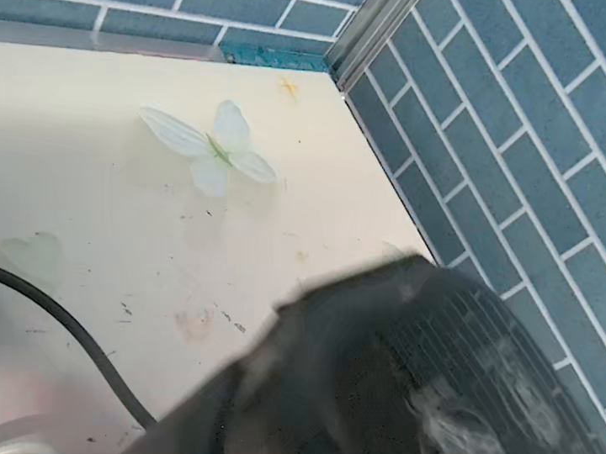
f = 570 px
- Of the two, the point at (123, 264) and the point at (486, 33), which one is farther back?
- The point at (486, 33)
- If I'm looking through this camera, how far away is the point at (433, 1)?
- About 63.1 centimeters
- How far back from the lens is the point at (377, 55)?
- About 68.4 centimeters
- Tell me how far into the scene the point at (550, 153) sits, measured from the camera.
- About 56.3 centimeters
